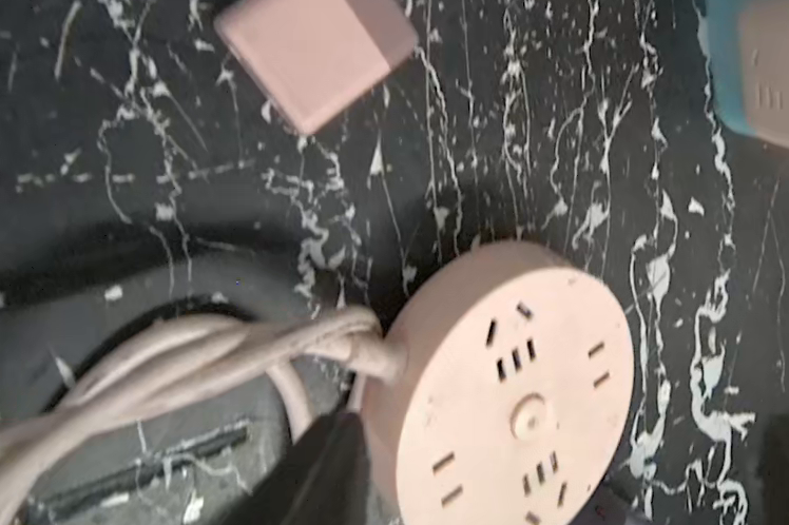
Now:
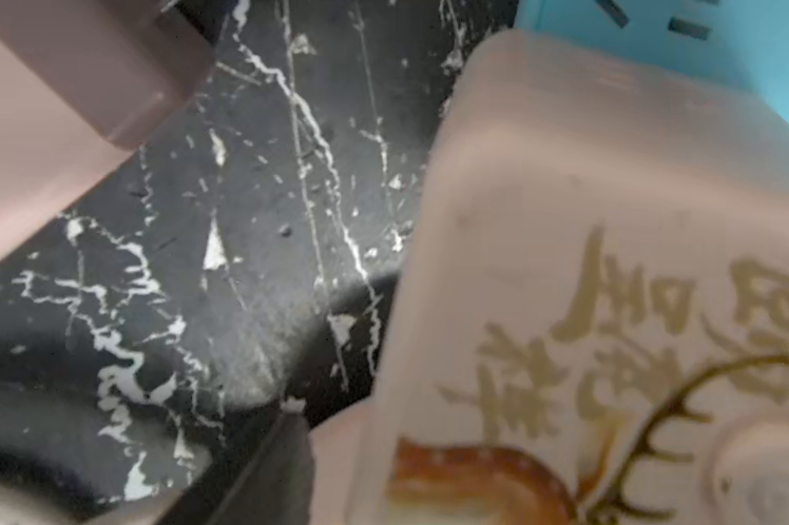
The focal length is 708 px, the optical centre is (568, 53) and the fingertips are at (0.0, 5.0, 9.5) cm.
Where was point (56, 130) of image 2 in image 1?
[365, 56]
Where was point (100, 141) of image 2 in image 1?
[383, 62]
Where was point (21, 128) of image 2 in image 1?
[348, 53]
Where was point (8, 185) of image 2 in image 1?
[336, 83]
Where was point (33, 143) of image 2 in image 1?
[352, 62]
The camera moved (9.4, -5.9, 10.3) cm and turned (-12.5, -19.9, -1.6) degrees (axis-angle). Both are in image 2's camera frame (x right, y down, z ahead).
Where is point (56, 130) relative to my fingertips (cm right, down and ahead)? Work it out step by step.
Same point in image 1: (365, 56)
Lens distortion: small
Corrected for the turn = (365, 56) rotated by (12.5, 19.9, 1.6) degrees = (618, -102)
Shift in x = 618 - 56 = 562 px
Pixels from centre = 618 - 568 = 50 px
Depth = (focal length × move right - pixels from centre × move ahead) / shift = (708 × 9.4 - 50 × 10.3) / 562 = (6655.2 - 515) / 562 = 6140.2 / 562 = 10.9 cm
Right of the camera = (x - centre x) × depth / focal length = (56 - 568) × 10.9 / 708 = -7.9 cm
Down from the camera = (y - centre y) × depth / focal length = (130 - 53) × 10.9 / 708 = 1.2 cm
Offset = (right, down, depth) - fingertips = (-7.9, 1.2, 10.9) - (0.0, 5.0, 9.5) = (-7.9, -3.8, 1.4) cm
Is that point where the fingertips would close? no
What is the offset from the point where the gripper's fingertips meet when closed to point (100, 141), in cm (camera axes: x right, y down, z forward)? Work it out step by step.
Same point in image 1: (383, 62)
Lens distortion: small
Corrected for the turn = (383, 62) rotated by (12.5, 19.9, 1.6) degrees = (635, -96)
Shift in x = 635 - 100 = 535 px
Pixels from centre = 635 - 568 = 67 px
Depth = (focal length × move right - pixels from centre × move ahead) / shift = (708 × 9.4 - 67 × 10.3) / 535 = (6655.2 - 690.1) / 535 = 5965.1 / 535 = 11.1 cm
Right of the camera = (x - centre x) × depth / focal length = (100 - 568) × 11.1 / 708 = -7.3 cm
Down from the camera = (y - centre y) × depth / focal length = (141 - 53) × 11.1 / 708 = 1.4 cm
Offset = (right, down, depth) - fingertips = (-7.3, 1.4, 11.1) - (0.0, 5.0, 9.5) = (-7.3, -3.6, 1.6) cm
Is that point where the fingertips would close? no
